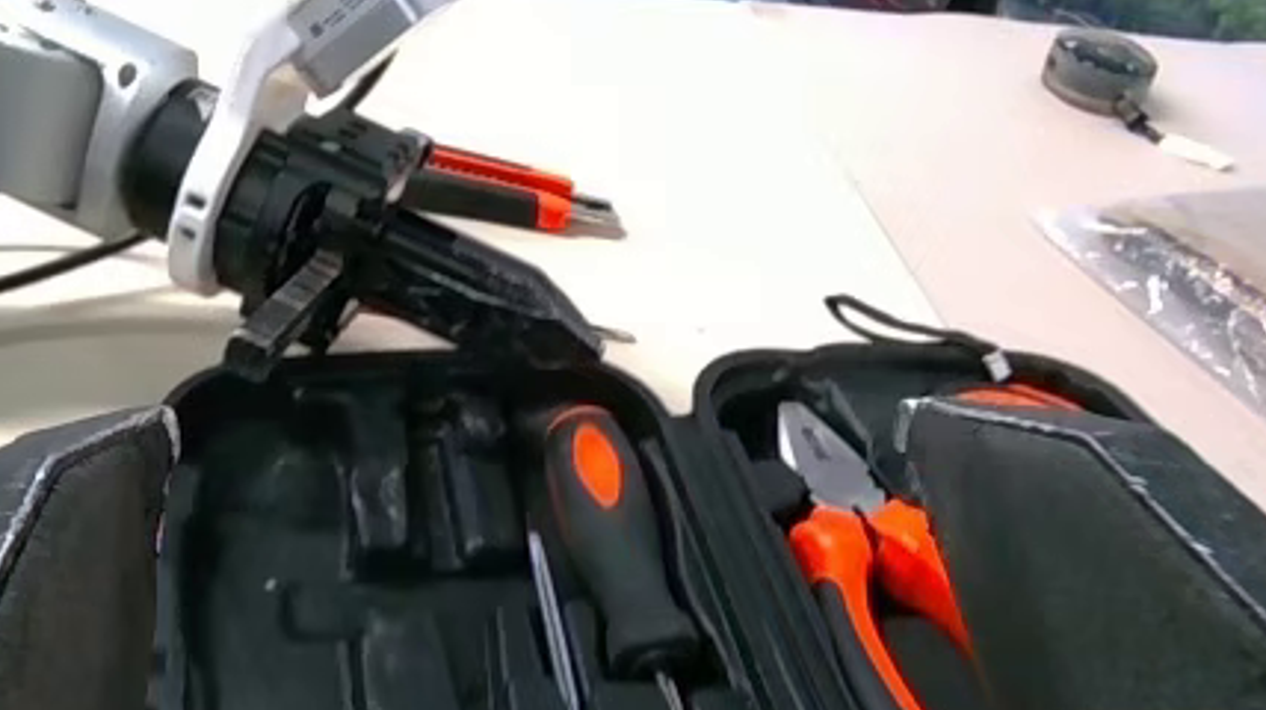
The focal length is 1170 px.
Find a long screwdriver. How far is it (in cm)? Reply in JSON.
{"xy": [598, 489], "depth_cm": 29.4}
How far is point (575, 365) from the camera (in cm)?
32.9
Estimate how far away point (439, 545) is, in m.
0.288
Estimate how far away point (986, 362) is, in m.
0.359
